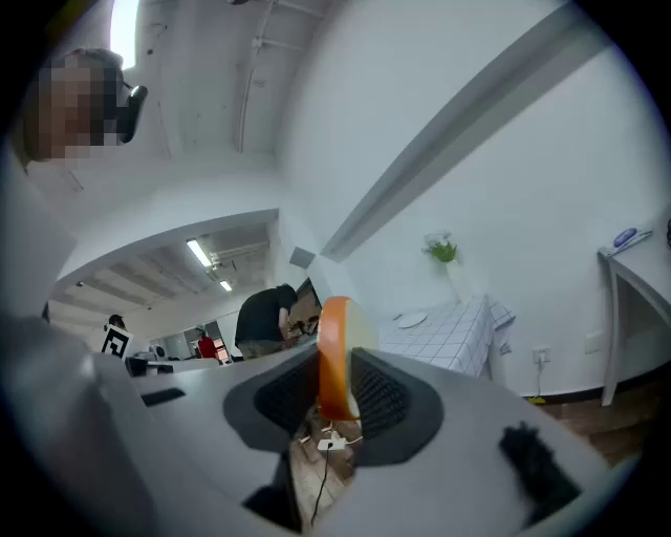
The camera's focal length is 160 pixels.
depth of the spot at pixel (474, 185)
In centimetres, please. 49.1 centimetres, roughly.
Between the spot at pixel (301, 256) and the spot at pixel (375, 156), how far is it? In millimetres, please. Best guess: 1113 millimetres.
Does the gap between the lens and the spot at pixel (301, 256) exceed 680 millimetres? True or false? true
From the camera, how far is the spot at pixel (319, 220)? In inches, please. It's roughly 51.5 inches from the lens.
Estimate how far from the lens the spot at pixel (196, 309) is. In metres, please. It's about 4.389 metres away.
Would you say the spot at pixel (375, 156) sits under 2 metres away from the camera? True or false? true
